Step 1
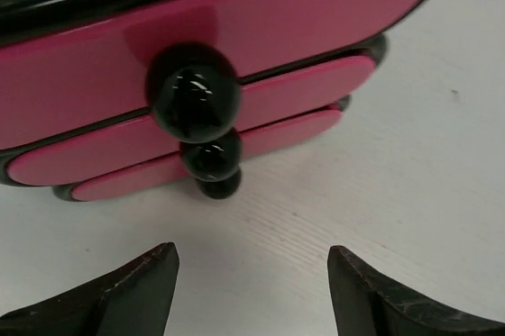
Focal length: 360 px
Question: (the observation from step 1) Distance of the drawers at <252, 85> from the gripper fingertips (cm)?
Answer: 7.1

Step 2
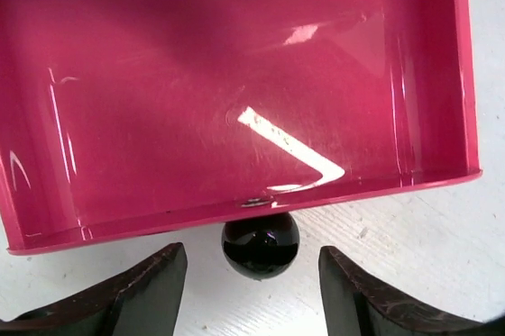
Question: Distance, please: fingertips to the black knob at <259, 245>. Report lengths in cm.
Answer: 0.9

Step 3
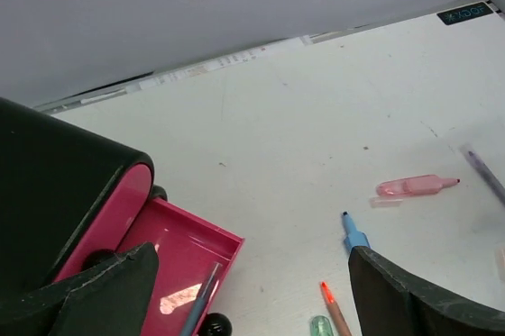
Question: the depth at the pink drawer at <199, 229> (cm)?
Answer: 34.9

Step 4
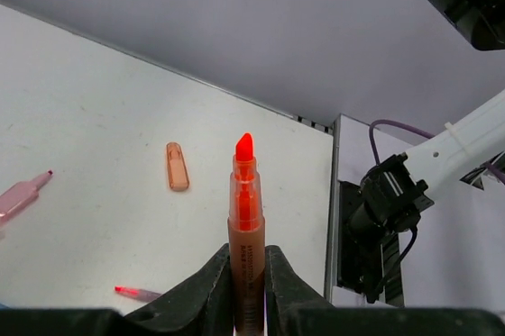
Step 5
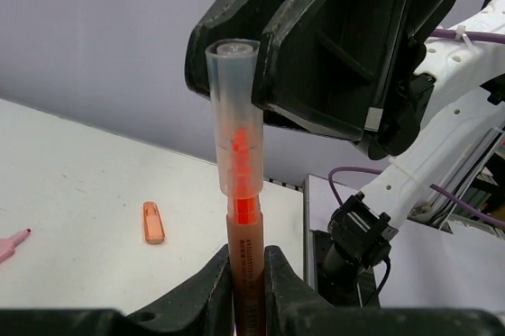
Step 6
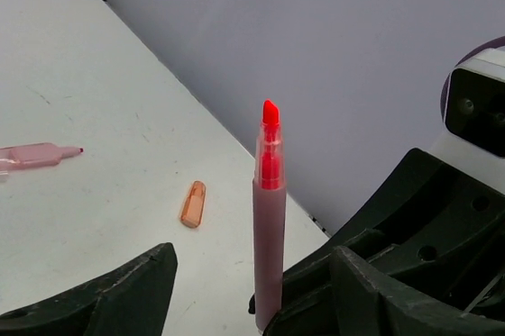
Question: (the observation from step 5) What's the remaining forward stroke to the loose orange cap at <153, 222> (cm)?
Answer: 23.9

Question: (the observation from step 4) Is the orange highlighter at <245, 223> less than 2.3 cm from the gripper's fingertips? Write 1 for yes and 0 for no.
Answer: 0

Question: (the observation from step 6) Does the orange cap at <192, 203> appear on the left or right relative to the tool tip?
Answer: left

